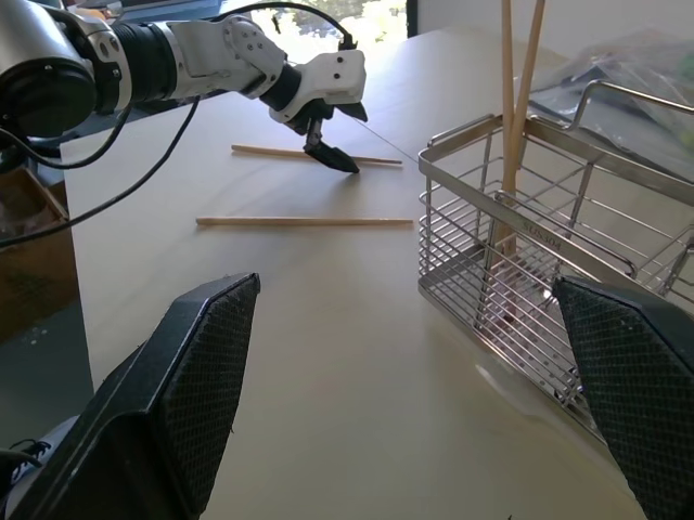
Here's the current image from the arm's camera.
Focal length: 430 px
Range to the surface at (626, 468), in centimeters? Answer: 7.4 cm
Is the surface at (18, 223) more than 59 cm from where the picture was taken? Answer: yes
Hey, which is nearer the camera, the surface at (368, 265) or the surface at (628, 419)? Answer: the surface at (628, 419)
Now find how far the surface at (627, 132) is from the surface at (662, 80). Measure in centimeters. Answer: 7.5 cm
camera to the surface at (662, 80) distance pls
Measure in centimeters. Answer: 47.3 cm
how much further back is the surface at (627, 132) compared to the surface at (194, 301)
Measure in centimeters. Answer: 39.1 cm
How distant is the surface at (194, 301) from the surface at (18, 223), in centimeters? Answer: 156.6 cm
